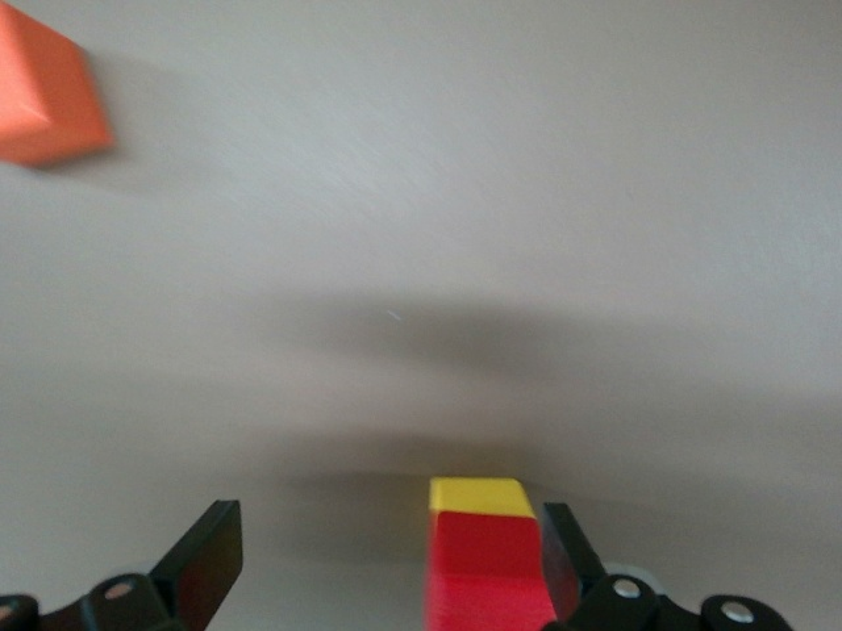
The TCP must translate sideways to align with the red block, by 3.4 centimetres to the right.
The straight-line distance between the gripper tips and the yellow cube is 11.7 centimetres.
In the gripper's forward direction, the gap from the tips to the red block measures 4.1 centimetres.
